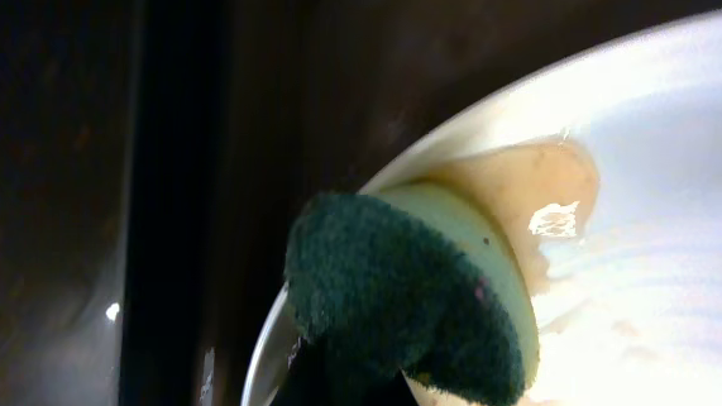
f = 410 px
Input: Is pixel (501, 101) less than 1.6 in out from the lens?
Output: nope
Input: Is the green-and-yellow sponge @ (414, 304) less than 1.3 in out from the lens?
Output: nope
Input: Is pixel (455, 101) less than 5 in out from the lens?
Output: yep
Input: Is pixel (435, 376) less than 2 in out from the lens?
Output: nope
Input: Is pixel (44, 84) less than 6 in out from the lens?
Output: yep
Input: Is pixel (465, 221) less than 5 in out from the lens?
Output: yep
